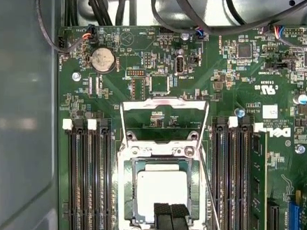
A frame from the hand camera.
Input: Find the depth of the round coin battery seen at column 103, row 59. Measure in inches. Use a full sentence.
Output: From the lens, the round coin battery seen at column 103, row 59 is about 9.1 inches away.
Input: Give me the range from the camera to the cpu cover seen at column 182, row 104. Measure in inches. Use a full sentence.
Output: Along the camera's viewing axis, the cpu cover seen at column 182, row 104 is 9.4 inches out.
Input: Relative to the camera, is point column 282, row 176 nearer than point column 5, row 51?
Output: Nope
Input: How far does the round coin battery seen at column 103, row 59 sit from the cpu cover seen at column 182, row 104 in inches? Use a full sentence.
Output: Going straight from the cpu cover seen at column 182, row 104 to the round coin battery seen at column 103, row 59 covers 3.1 inches.
